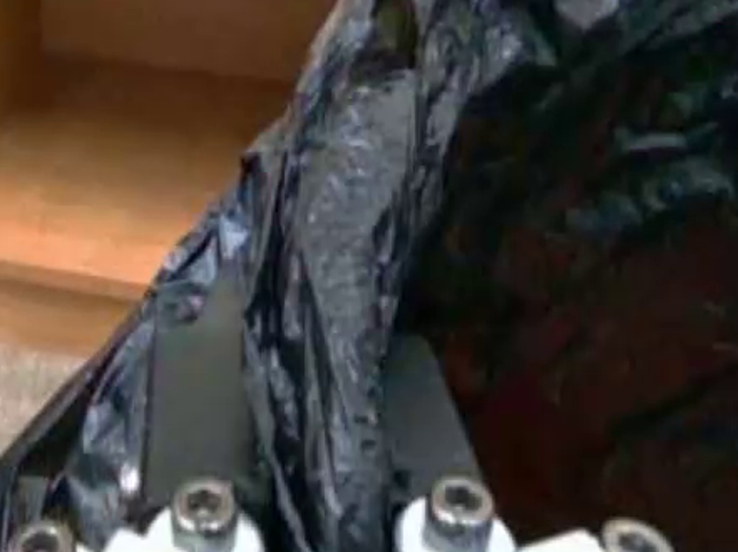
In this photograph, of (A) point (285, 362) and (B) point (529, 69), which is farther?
(B) point (529, 69)

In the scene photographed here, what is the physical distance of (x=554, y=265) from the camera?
188mm

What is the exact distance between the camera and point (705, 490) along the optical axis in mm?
212

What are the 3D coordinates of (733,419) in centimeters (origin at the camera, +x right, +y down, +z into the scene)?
(8.2, 2.5, 20.8)

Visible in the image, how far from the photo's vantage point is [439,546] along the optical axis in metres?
0.096

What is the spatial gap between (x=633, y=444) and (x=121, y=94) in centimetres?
66.6

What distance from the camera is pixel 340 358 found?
107 millimetres

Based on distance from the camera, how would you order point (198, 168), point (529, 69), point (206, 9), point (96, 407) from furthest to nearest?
point (206, 9) → point (198, 168) → point (529, 69) → point (96, 407)

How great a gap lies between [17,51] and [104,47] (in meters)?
0.107

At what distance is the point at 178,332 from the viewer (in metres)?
0.116

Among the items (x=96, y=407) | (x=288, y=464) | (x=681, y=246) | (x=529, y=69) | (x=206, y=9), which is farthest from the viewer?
(x=206, y=9)

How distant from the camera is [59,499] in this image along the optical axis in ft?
0.394

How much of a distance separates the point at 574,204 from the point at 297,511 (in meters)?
0.100

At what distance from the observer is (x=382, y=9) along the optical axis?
0.435 ft

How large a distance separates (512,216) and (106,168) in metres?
0.568

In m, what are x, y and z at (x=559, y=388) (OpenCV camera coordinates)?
(0.043, 0.020, 0.202)

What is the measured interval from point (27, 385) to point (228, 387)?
532 mm

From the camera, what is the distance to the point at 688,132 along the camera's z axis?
7.15 inches

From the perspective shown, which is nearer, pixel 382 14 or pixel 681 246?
pixel 382 14

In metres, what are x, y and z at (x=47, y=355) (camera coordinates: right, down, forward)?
(-0.251, 0.046, 0.607)

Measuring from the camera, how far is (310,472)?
0.333ft

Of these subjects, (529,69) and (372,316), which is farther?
(529,69)

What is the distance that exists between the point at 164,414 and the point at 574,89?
9.4cm
